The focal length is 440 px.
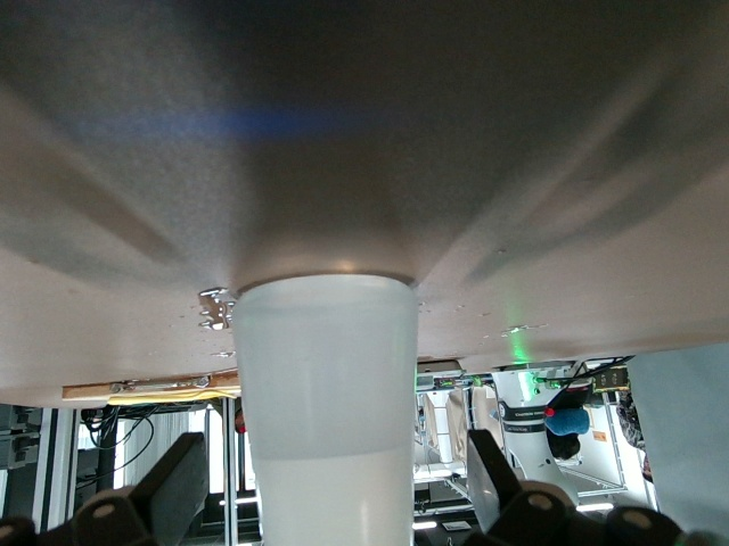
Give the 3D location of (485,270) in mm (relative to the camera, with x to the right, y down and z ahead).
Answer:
(43, -2, 158)

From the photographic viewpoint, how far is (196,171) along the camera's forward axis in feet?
0.247

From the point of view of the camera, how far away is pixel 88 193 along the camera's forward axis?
79 millimetres

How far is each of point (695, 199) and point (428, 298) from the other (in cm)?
11.0

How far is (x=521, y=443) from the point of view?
121.1cm

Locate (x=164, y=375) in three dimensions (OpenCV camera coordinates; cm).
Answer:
(-24.0, 12.0, 52.0)

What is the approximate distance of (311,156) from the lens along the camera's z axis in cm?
7.5

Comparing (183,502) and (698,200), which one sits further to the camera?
(183,502)

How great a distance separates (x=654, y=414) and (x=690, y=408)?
20.8 cm

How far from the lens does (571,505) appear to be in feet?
0.342

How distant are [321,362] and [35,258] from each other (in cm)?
8.0

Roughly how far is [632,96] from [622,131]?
10 mm

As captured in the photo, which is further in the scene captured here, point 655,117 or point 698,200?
point 698,200

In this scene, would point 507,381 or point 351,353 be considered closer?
point 351,353

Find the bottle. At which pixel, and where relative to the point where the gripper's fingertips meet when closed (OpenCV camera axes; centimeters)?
[328, 399], offset (-0.1, -2.1, -2.8)

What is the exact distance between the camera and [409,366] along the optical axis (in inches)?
6.01

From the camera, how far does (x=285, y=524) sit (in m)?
0.135

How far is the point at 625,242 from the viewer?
0.457 ft
